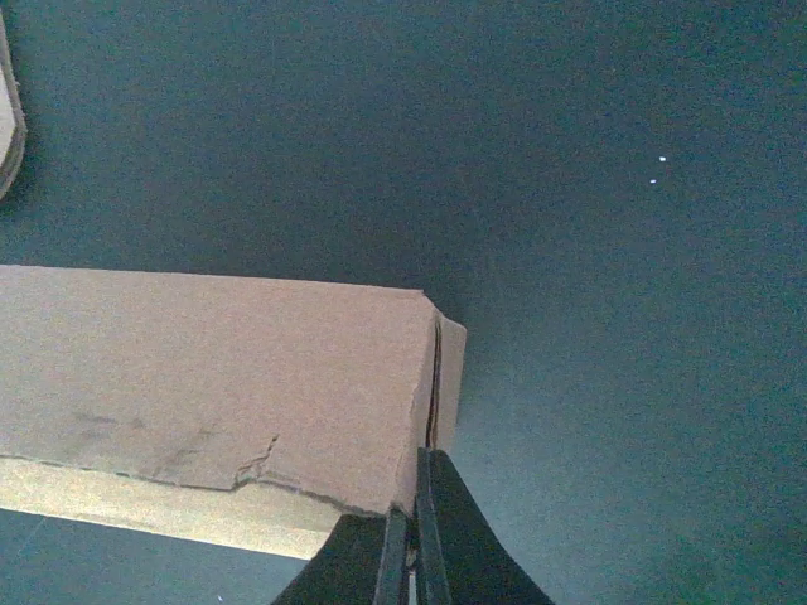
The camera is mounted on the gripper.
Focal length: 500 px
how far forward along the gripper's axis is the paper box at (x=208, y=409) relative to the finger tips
0.011 meters.
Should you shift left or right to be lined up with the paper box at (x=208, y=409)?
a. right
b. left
b
